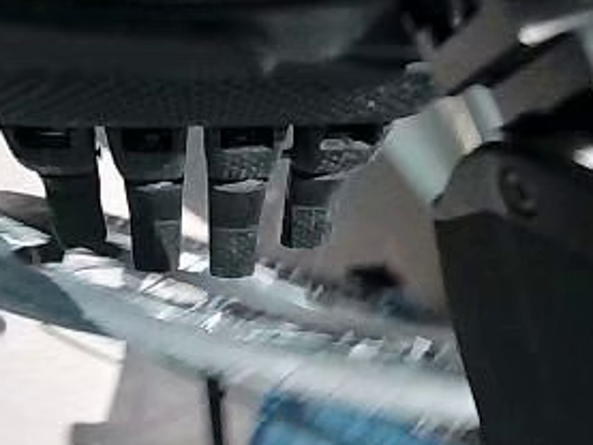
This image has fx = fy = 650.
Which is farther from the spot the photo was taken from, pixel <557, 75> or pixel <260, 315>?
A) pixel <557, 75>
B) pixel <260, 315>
B) pixel <260, 315>
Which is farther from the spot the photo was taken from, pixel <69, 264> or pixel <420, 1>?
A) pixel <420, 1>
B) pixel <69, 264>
B) pixel <69, 264>
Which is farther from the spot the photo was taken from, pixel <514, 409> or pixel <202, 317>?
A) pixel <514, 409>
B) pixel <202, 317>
B) pixel <202, 317>
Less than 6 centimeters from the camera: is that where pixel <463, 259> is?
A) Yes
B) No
B) No
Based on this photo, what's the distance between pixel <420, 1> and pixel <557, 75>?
1.4 centimeters
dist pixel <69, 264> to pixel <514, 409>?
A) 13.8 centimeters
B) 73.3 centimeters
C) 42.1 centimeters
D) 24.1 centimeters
A) 13.8 centimeters
